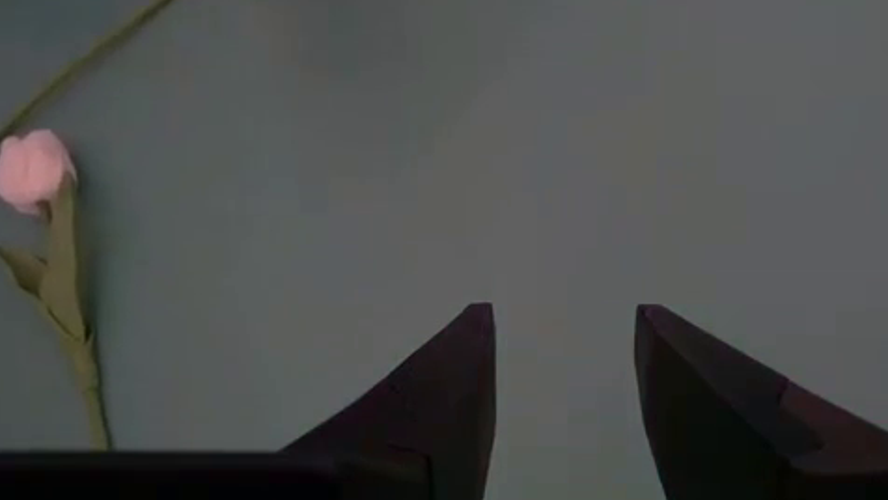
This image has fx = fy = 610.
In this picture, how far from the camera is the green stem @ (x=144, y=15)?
13.6 in.

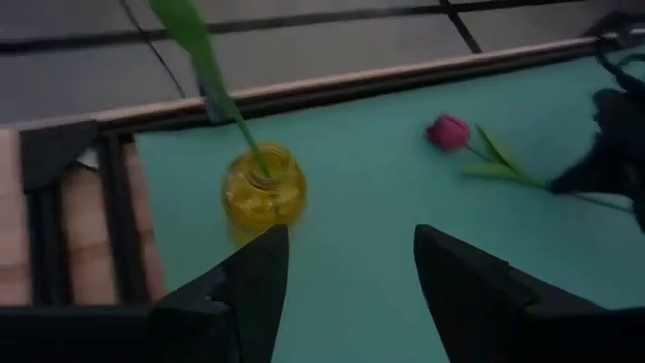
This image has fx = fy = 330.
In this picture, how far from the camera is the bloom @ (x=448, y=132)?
15.0 in.

